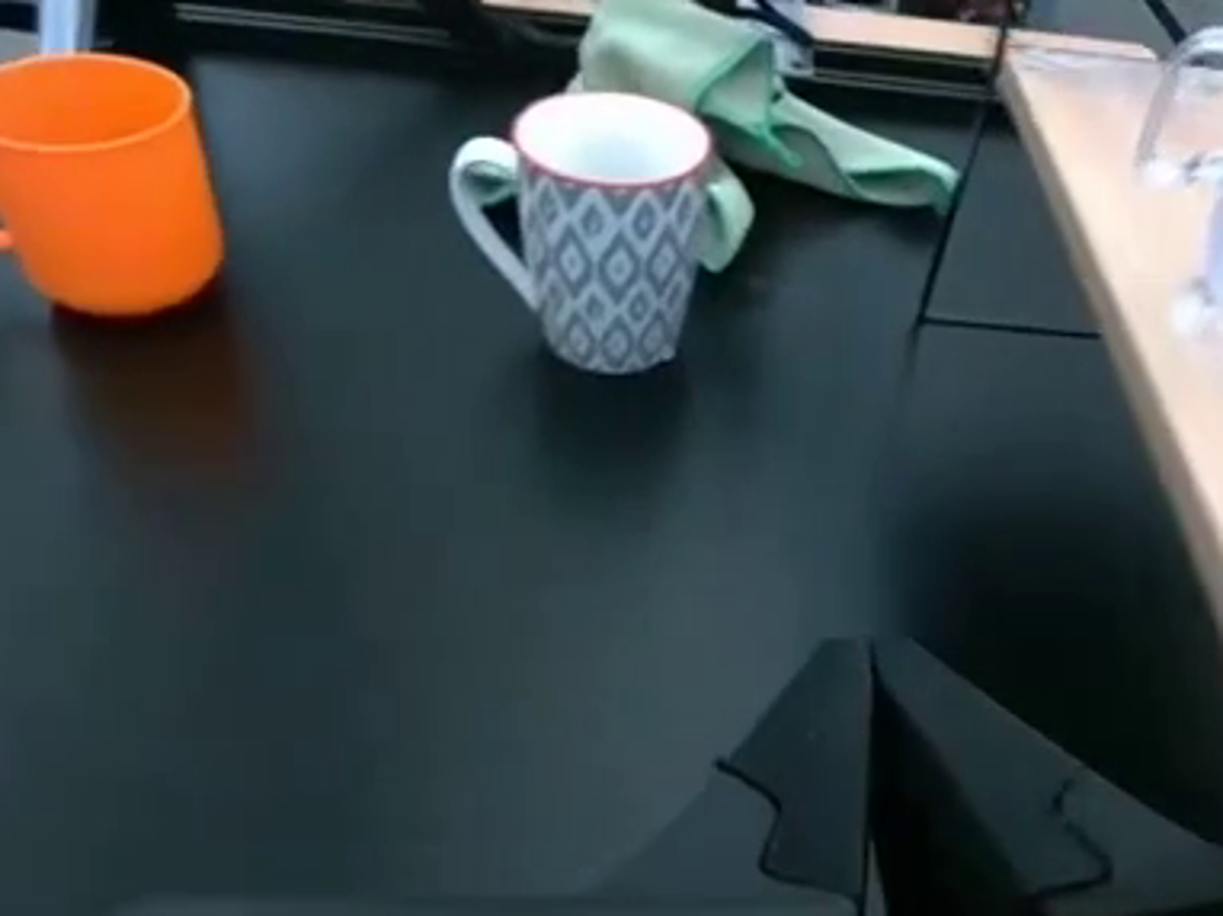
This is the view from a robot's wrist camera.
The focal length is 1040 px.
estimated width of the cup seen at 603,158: 0.111 metres
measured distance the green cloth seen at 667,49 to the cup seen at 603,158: 0.178 metres
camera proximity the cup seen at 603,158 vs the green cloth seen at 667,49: the cup
